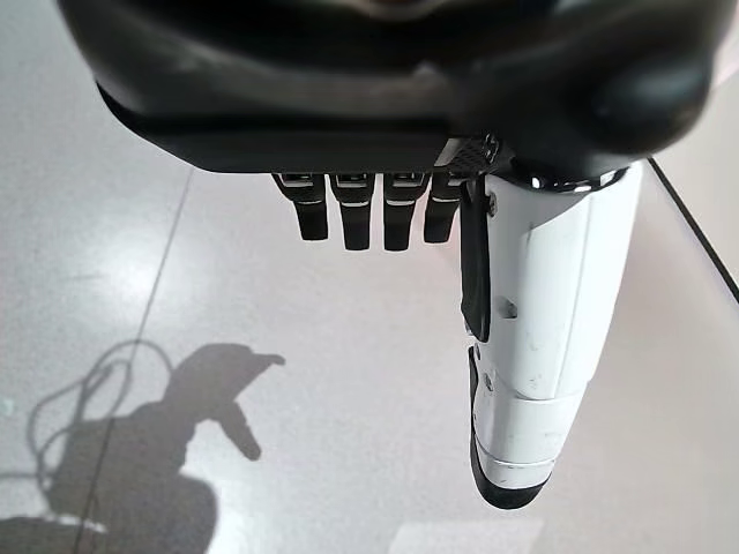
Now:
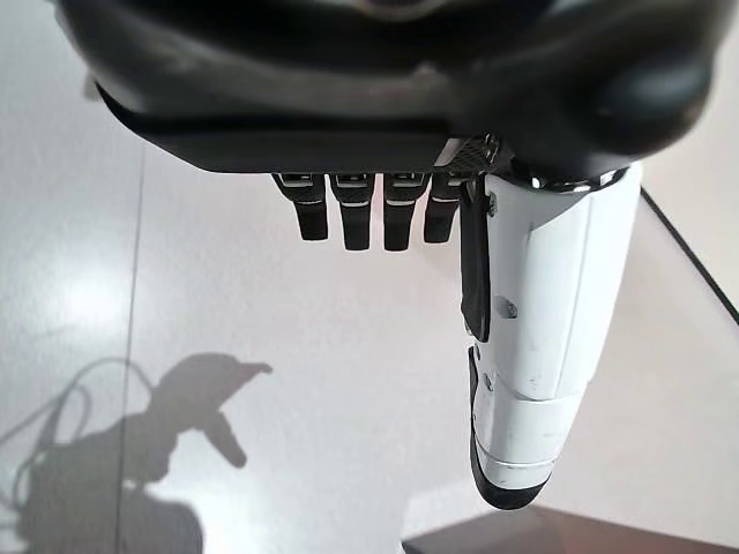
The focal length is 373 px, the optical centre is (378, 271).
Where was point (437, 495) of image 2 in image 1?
[429, 529]
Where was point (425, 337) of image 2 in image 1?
[445, 358]
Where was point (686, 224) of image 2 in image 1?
out of view
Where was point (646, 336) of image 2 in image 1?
[694, 408]
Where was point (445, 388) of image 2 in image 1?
[457, 415]
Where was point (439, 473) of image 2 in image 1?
[436, 505]
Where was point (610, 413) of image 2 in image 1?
[641, 485]
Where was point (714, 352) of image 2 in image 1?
out of view
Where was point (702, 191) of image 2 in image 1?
out of view
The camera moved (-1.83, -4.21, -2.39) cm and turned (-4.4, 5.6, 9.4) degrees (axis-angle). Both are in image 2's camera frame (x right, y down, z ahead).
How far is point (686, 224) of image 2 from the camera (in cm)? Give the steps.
Same point in image 1: out of view, so can't triangulate
Depth ≈ 143.3 cm
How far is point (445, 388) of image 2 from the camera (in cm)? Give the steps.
Same point in image 1: (457, 415)
Lens distortion: small
Without the rotation = (457, 415) rotated by (4.4, -5.6, -9.4) degrees = (437, 370)
Shift in y = 370 − 388 = -18 px
Pixels from centre = 370 − 271 = 99 px
Depth = (focal length × move down − pixels from centre × move ahead) ÷ shift = (373 × (-4.21) − 99 × (-2.39)) ÷ (-18) = (-1570.33 − (-236.61)) ÷ (-18) = -1333.72 ÷ (-18) = 74.1 cm
